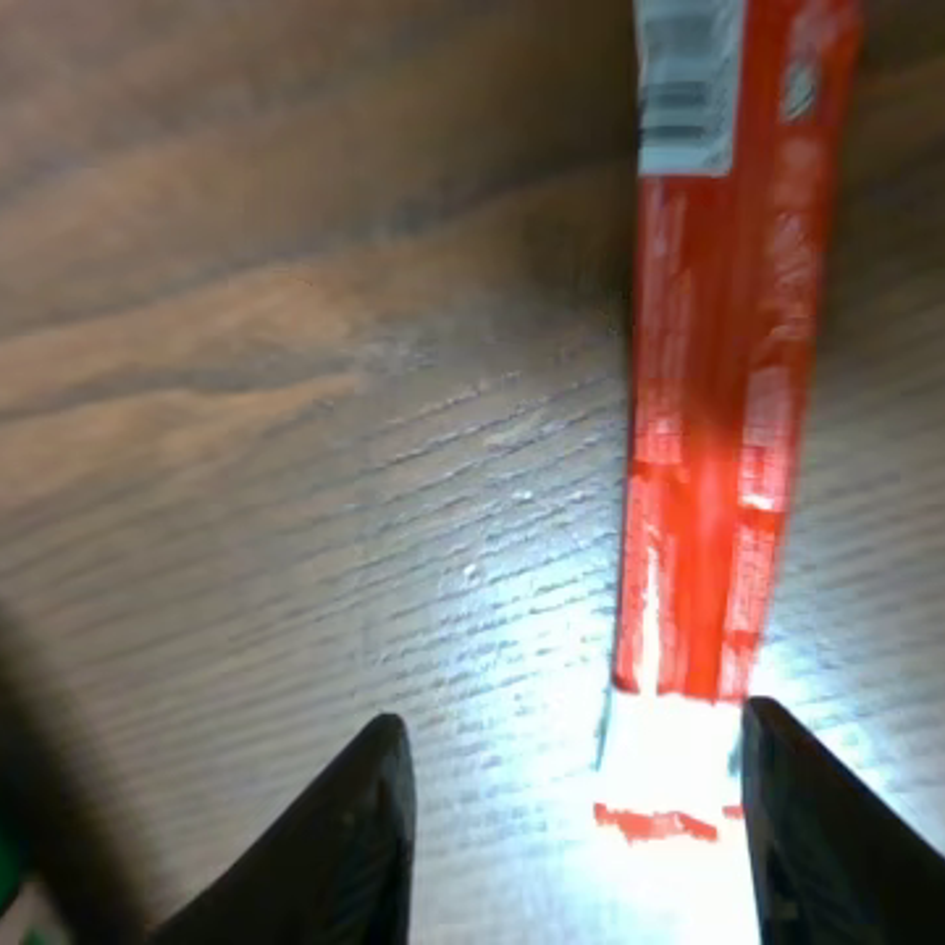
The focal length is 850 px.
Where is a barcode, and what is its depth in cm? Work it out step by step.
Location: (707, 93)
Opposite edges: (641, 87), (736, 87)
Span in the image = 736 − 641 = 95 px
True span ≈ 1.4 cm
Depth = focal length × true span / span in the image = 850 × 1.4 / 95 = 12.5 cm
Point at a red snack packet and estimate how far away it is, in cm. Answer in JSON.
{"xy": [749, 61], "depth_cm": 12.3}
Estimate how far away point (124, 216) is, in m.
0.146
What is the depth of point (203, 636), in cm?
16.6
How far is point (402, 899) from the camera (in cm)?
8.9
